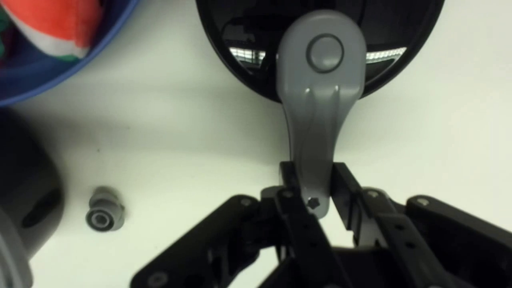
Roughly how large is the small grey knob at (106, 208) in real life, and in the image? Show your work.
True size ≈ 2.8 cm
Edges: (102, 231), (111, 189)
Size in pixels = √((111 - 102)² + (231 - 189)²) = 43 px
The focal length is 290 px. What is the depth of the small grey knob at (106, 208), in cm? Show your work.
Distance from the camera = focal length · true size / size in pixels = 290 · 2.8 / 43 = 18.9 cm
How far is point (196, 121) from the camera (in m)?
0.187
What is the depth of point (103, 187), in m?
0.202
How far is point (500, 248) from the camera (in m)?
0.093
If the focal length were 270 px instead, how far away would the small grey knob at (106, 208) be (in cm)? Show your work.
Distance from the camera = focal length · true size / size in pixels = 270 · 2.8 / 43 = 17.6 cm
